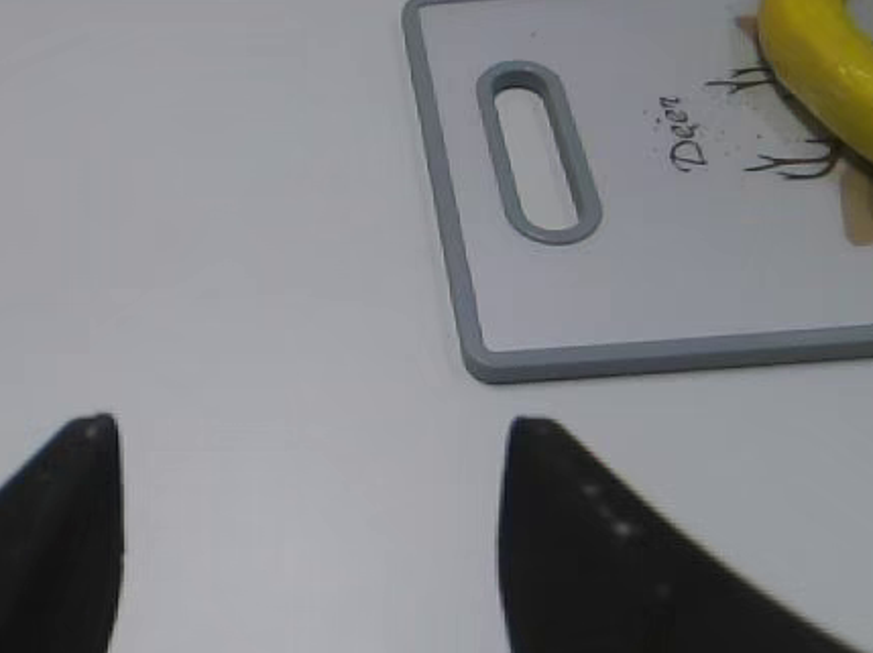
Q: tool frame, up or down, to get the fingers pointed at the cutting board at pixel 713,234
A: Down.
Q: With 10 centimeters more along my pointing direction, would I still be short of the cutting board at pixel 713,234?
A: Yes.
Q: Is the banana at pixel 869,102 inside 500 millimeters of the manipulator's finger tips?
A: Yes.
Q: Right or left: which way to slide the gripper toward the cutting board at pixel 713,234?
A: Right.
